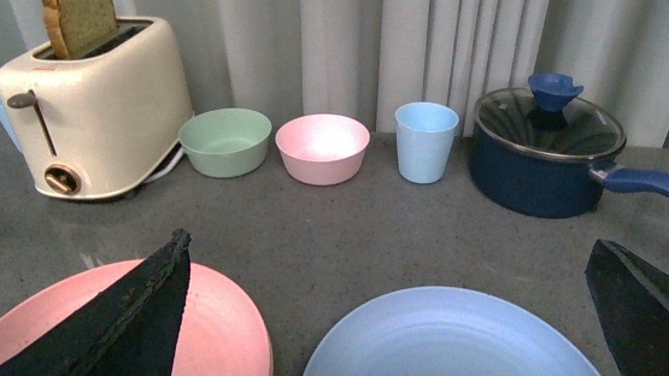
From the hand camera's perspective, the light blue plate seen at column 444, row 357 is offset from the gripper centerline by 27.0cm down.
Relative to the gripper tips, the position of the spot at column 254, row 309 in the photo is lower.
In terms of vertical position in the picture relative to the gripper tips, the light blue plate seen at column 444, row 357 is further down.
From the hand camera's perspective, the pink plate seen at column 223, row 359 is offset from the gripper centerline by 26.4cm down.
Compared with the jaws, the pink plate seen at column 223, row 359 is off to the left.
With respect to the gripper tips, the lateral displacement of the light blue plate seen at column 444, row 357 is 7.0cm to the right.
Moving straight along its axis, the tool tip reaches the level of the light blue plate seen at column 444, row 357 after 17.2cm.
